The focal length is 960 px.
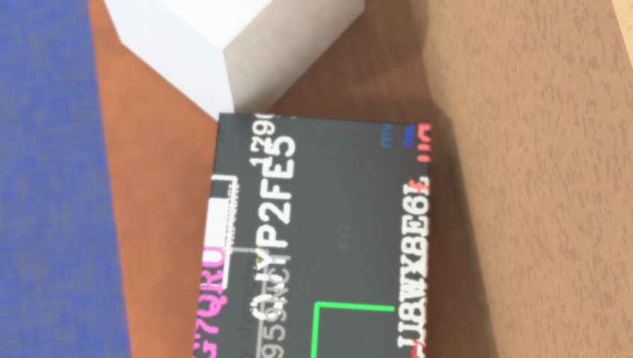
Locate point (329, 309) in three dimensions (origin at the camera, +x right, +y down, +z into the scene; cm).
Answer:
(0.4, 3.9, 29.0)

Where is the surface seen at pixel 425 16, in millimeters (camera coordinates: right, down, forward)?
(38, -57, 336)

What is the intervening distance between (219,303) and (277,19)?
0.290 ft

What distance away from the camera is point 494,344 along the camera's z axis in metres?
0.31

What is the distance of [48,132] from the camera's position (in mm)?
1102

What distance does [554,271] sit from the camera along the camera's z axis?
22.8 cm

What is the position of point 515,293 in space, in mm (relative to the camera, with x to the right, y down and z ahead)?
(56, 32, 269)

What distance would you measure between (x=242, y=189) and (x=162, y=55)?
59 mm

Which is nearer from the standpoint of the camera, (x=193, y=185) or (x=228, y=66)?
(x=228, y=66)

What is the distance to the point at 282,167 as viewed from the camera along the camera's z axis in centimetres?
30.5

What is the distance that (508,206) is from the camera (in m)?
0.26

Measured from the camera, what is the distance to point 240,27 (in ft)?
0.91

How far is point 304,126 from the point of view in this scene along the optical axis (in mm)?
310

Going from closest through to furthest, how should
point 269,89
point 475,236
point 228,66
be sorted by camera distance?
point 228,66 < point 475,236 < point 269,89

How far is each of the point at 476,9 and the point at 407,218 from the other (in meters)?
0.07

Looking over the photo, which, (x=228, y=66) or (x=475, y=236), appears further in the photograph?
(x=475, y=236)

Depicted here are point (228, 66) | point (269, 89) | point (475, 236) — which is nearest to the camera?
point (228, 66)

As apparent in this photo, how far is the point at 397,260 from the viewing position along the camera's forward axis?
295 millimetres

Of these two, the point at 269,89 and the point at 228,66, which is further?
the point at 269,89

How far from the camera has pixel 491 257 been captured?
292 mm

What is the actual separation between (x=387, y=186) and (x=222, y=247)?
55mm

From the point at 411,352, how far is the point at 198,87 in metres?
0.12

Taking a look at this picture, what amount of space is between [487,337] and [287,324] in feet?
0.23
